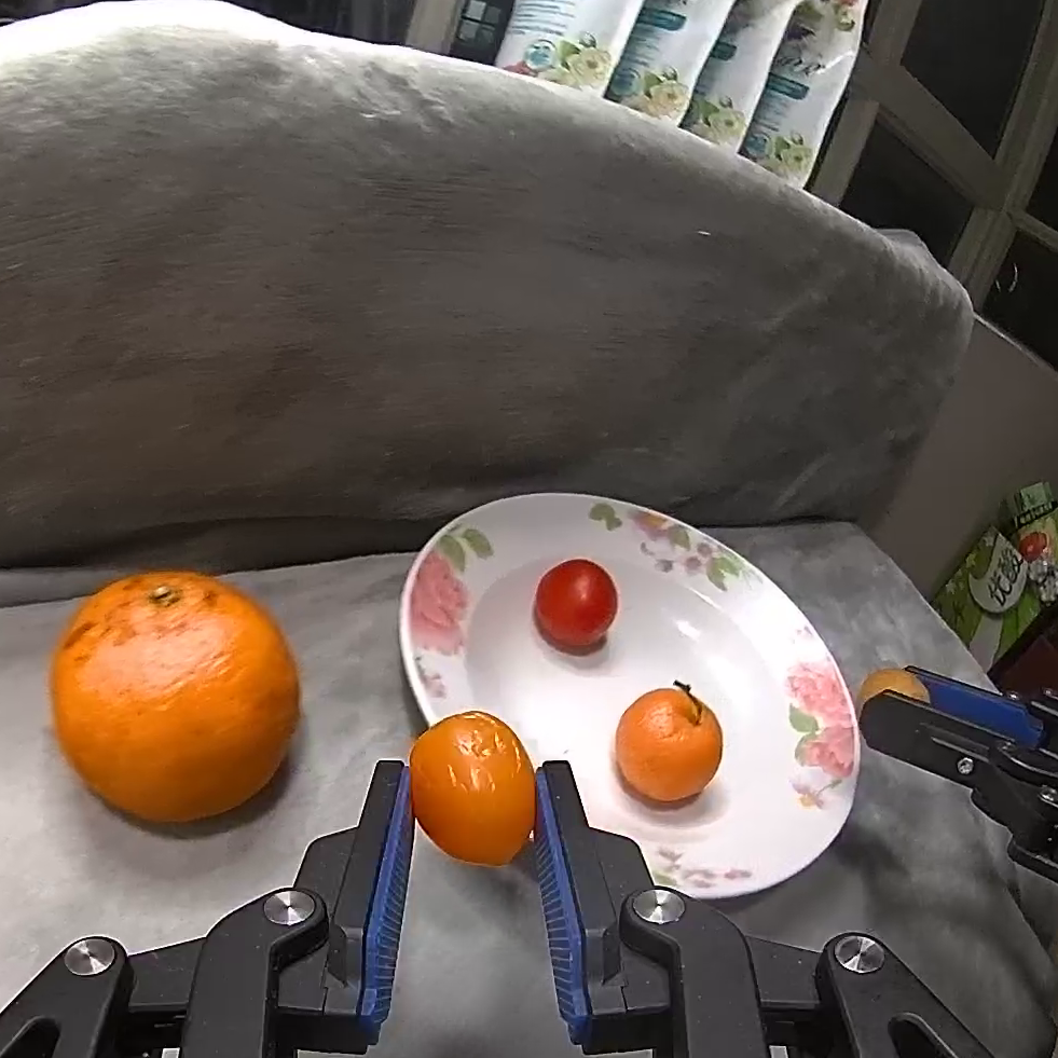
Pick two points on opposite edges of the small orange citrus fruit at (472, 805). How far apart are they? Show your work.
True size ~ 2.8 cm
Edge pixels: (472, 711), (472, 864)
Size in pixels = 864 - 711 = 153 px
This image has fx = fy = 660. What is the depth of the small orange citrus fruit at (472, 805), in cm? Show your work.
Depth = focal length * true size / size in pixels = 660 * 2.8 / 153 = 12.1 cm
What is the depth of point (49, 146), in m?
0.112
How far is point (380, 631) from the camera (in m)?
0.243
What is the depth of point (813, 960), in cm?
7.2
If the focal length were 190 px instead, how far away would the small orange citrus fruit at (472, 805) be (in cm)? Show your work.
Depth = focal length * true size / size in pixels = 190 * 2.8 / 153 = 3.5 cm
